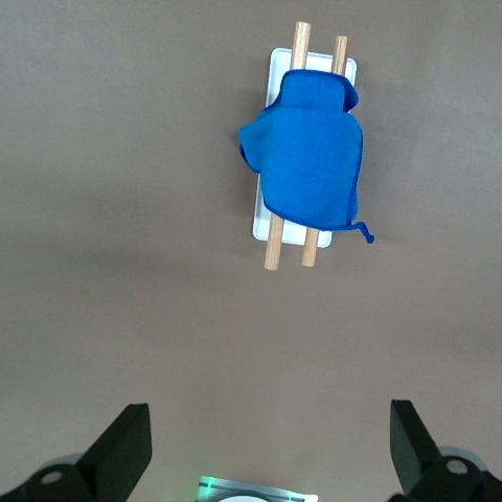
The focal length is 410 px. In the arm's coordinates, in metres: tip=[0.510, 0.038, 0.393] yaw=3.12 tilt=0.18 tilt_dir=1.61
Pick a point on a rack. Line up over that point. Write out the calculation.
Rack: at (274, 227)
Going straight down, the gripper lands at: (287, 225)
Gap right in the picture ~ -0.010 m
Gap up in the picture ~ 0.021 m
Picture right, in the arm's axes = (cos(yaw), sin(yaw)) = (cos(3.12), sin(3.12)) = (-1.000, 0.022)
Picture up, in the arm's axes = (-sin(yaw), cos(yaw)) = (-0.022, -1.000)
Move = gap right * picture right + gap up * picture up = -0.010 * (-1.000, 0.022) + 0.021 * (-0.022, -1.000) = (0.010, -0.021) m
New position = tip + move = (0.510, 0.038) + (0.010, -0.021) = (0.520, 0.017) m
Length of the move = sqrt(0.010**2 + (-0.021)**2) = 0.023 m
Lined up before the move (within 0.02 m)? 0.023 >= 0.02, so no
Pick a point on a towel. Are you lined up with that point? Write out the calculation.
Towel: at (310, 163)
Going straight down, the gripper lands at: (287, 225)
Gap right in the picture ~ 0.026 m
Gap up in the picture ~ 0.085 m
Picture right, in the arm's axes = (cos(yaw), sin(yaw)) = (cos(3.12), sin(3.12)) = (-1.000, 0.022)
Picture up, in the arm's axes = (-sin(yaw), cos(yaw)) = (-0.022, -1.000)
Move = gap right * picture right + gap up * picture up = 0.026 * (-1.000, 0.022) + 0.085 * (-0.022, -1.000) = (-0.028, -0.084) m
New position = tip + move = (0.510, 0.038) + (-0.028, -0.084) = (0.482, -0.046) m
Length of the move = sqrt((-0.028)**2 + (-0.084)**2) = 0.089 m
Lined up (within 0.02 m)? 0.089 >= 0.02, so no
